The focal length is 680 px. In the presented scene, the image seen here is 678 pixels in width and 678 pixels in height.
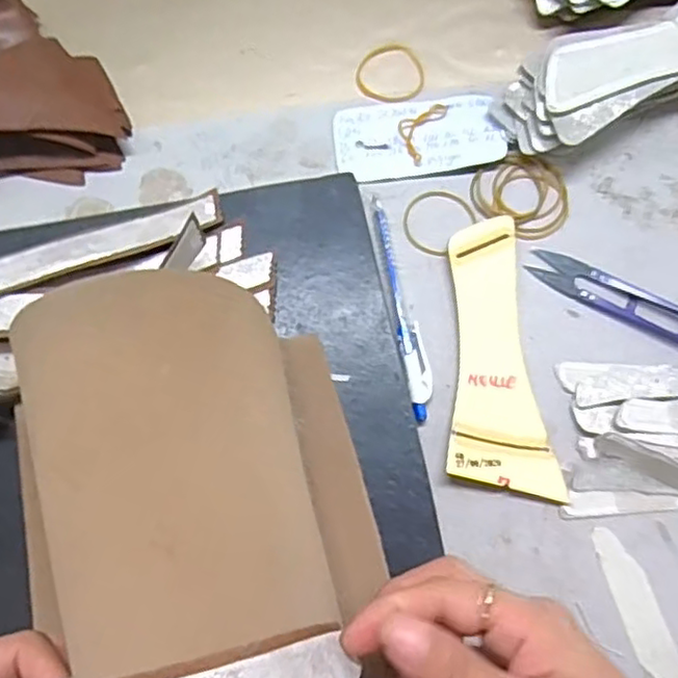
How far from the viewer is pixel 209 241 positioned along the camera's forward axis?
38.1 centimetres

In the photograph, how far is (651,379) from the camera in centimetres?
37.5

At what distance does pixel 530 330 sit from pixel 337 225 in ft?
0.412

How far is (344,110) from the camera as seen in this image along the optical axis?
435 mm

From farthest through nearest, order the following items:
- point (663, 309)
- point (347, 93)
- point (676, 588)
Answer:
point (347, 93) > point (663, 309) > point (676, 588)

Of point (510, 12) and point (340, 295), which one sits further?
point (510, 12)

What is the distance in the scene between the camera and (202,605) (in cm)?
21.4

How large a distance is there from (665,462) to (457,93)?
25.4 cm

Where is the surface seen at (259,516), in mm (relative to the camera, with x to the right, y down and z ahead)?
(-27, 61, 234)

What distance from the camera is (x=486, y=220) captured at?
40.3 cm

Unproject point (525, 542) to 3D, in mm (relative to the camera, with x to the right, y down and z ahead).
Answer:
(98, 106, 357)

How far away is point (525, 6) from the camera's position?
0.456m

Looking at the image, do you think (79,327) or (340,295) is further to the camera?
(340,295)

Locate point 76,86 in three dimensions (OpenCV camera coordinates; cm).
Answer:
(-16.6, -16.0, 43.3)

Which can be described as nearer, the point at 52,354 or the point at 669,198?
the point at 52,354

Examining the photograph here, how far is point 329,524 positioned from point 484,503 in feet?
0.292

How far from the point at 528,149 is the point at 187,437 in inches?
11.24

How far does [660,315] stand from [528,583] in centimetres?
16.6

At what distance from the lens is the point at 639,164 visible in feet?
1.370

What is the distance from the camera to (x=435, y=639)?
24.1 centimetres

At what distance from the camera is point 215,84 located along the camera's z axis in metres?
0.447

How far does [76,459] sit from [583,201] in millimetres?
323

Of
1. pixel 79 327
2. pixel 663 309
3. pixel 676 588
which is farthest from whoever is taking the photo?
pixel 663 309
